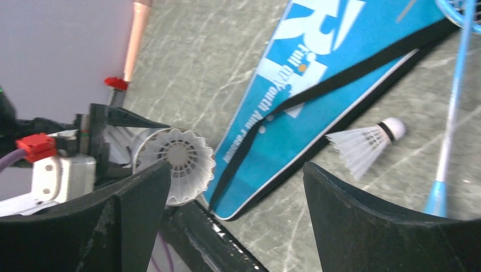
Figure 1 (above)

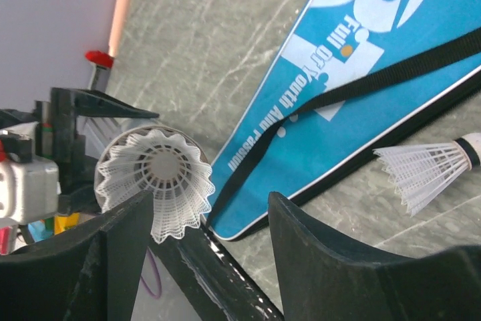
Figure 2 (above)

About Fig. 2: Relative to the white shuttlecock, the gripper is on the left.
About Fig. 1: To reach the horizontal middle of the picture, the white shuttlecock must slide left.
